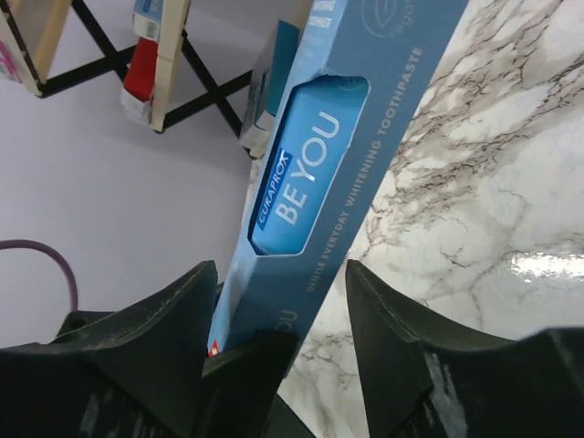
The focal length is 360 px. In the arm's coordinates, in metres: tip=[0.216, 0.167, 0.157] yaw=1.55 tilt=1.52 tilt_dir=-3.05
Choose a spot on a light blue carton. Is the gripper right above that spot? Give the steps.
Light blue carton: pixel (388, 43)
Going straight down, the gripper lands at: (279, 268)
Gap right in the picture ≈ 0.087 m
Gap up in the picture ≈ 0.027 m
Picture right, in the arm's axes = (cos(yaw), sin(yaw)) = (cos(1.55), sin(1.55)) = (0.021, 1.000)
Picture up, in the arm's axes = (-sin(yaw), cos(yaw)) = (-1.000, 0.021)
Move = gap right · picture right + gap up · picture up = 0.087 · (0.021, 1.000) + 0.027 · (-1.000, 0.021) = (-0.025, 0.088) m
Target = tip + move = (0.216, 0.167) + (-0.025, 0.088) = (0.191, 0.255) m
Length of the move = √((-0.025)² + 0.088²) = 0.091 m
Lined up (within 0.02 m)? 0.091 ≥ 0.02, so no
